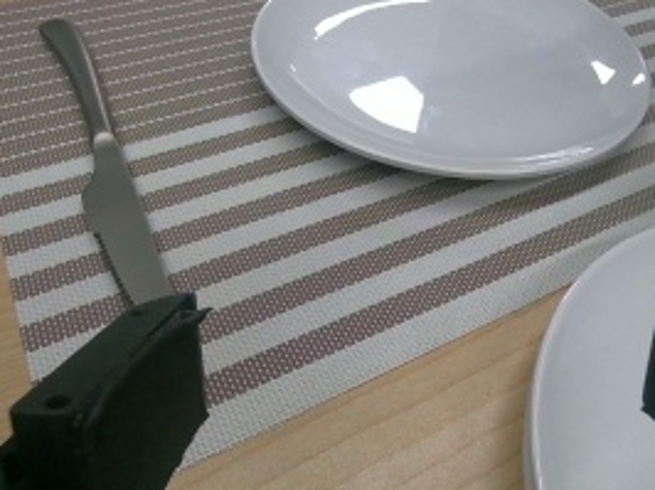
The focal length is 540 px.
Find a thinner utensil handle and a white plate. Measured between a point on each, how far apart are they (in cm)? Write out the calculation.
Thinner utensil handle: pixel (65, 38), depth ≈ 27.0 cm
White plate: pixel (459, 84), depth ≈ 27.3 cm
Gap across the image ≈ 20.2 cm
Depth gap = 27.3 - 27.0 = 0.3 cm
Straight-line distance = sqrt(gap across the image^2 + depth gap^2) = sqrt(20.2^2 + 0.3^2) = 20.2 cm
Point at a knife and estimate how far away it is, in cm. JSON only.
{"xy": [114, 217], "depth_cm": 20.4}
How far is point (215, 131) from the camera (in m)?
0.24
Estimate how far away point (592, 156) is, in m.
0.23
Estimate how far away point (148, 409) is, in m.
0.07
